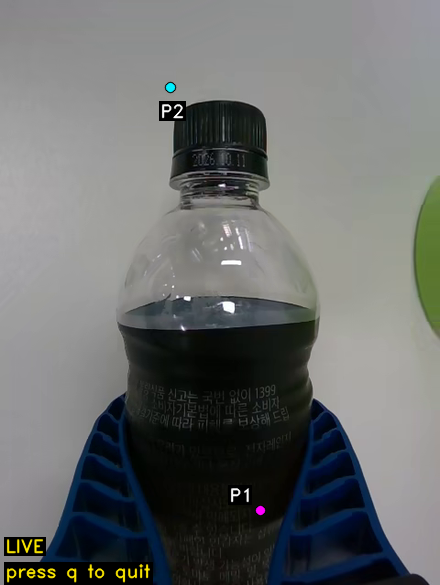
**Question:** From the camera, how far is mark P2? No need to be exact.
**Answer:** 17 cm

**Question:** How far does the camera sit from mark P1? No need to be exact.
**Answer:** 11 cm

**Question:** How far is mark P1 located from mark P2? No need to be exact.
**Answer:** 18 cm

